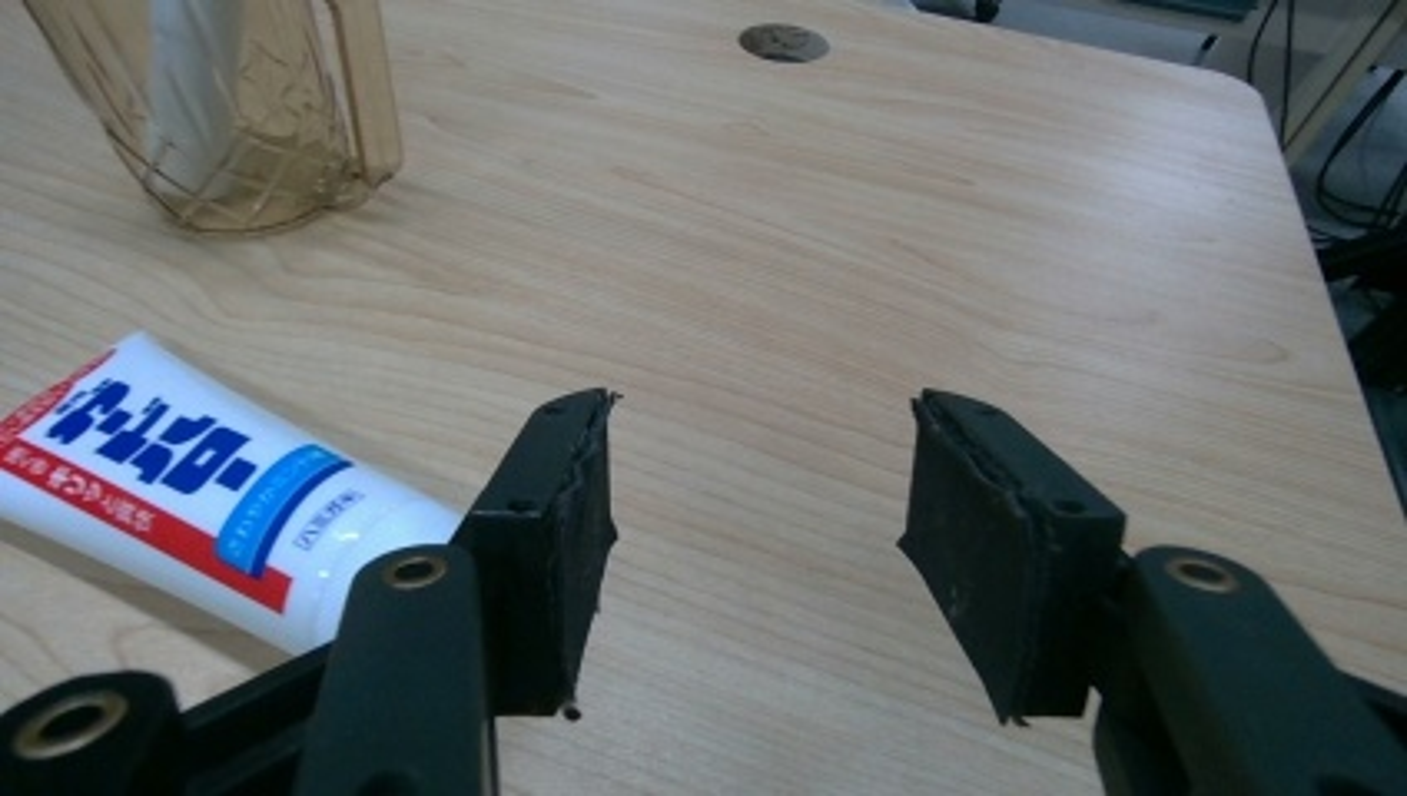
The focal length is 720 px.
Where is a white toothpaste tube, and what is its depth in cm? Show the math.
Location: (157, 472)
Edges: (162, 590), (264, 411)
Size in the image = sqrt((264 - 162)**2 + (590 - 411)**2) = 206 px
Actual size ~ 4.3 cm
Depth = focal length * actual size / size in the image = 720 * 4.3 / 206 = 15.0 cm
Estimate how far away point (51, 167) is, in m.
0.278
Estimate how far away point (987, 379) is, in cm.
23.0
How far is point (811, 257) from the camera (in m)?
0.267
